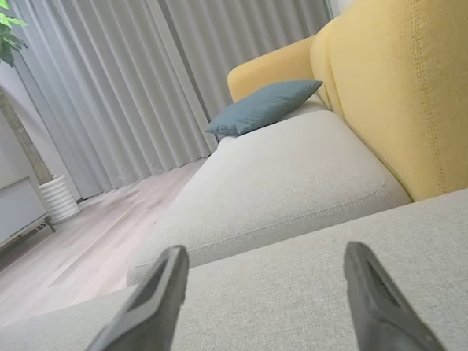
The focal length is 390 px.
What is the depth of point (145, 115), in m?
3.841
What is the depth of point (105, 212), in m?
3.111
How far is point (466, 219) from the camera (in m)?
0.382
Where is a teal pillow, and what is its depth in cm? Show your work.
Pixel: (262, 108)
Endpoints: (214, 134), (313, 80)
Size in the image = √((313 − 214)² + (134 − 80)²) = 113 px
Physical size ≈ 53.4 cm
Distance from the camera = focal length × physical size / size in the image = 390 × 53.4 / 113 = 184.3 cm
